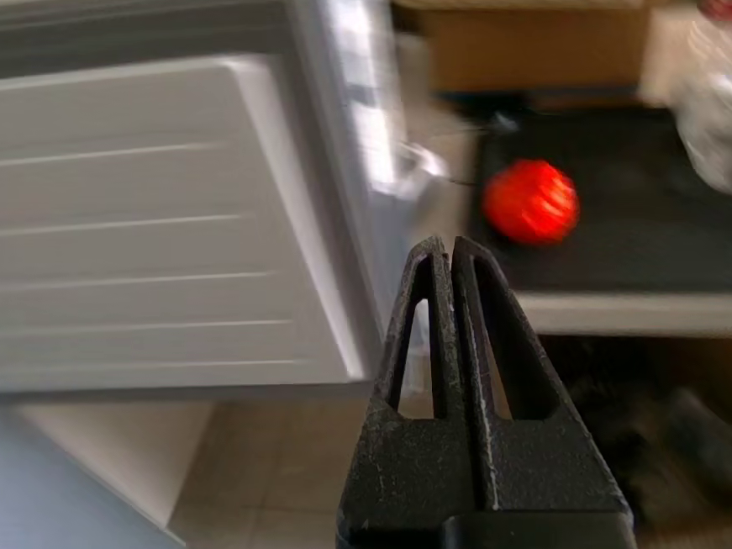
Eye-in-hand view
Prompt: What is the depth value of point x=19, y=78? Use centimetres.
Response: 31.9 cm

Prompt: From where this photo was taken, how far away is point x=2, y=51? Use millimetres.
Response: 313 mm

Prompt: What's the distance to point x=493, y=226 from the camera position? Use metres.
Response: 0.602 m

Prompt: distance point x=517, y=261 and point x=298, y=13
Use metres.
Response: 0.359 m

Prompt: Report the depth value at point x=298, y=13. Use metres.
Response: 0.284 m

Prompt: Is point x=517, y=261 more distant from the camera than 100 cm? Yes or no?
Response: No

